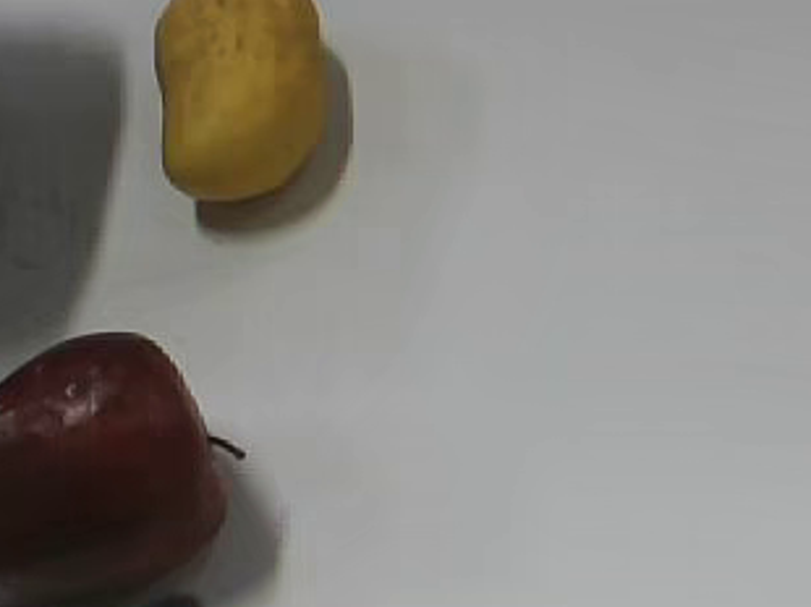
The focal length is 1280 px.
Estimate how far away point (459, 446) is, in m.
0.410
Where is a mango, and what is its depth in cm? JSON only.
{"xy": [241, 79], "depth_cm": 44.7}
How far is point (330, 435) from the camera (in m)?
0.411
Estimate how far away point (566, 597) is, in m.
0.377
